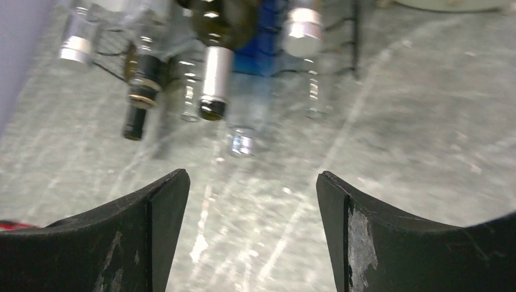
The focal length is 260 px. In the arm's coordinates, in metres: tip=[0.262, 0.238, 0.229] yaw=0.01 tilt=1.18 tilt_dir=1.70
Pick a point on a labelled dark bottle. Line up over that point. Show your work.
Labelled dark bottle: pixel (224, 18)
Spot straight below the gripper: (305, 205)
Offset right in the picture ≈ -0.051 m
Offset up in the picture ≈ 0.174 m
Picture right, in the arm's axes = (cos(yaw), sin(yaw)) = (cos(0.01), sin(0.01)) = (1.000, 0.010)
Picture up, in the arm's axes = (-sin(yaw), cos(yaw)) = (-0.010, 1.000)
Move = offset right × picture right + offset up × picture up = -0.051 × (1.000, 0.010) + 0.174 × (-0.010, 1.000) = (-0.053, 0.173) m
Goal = tip + move = (0.262, 0.238) + (-0.053, 0.173) = (0.209, 0.411) m
Distance to move = √((-0.053)² + 0.173²) = 0.181 m
Lined up before moving (within 0.02 m)? 0.181 ≥ 0.02, so no
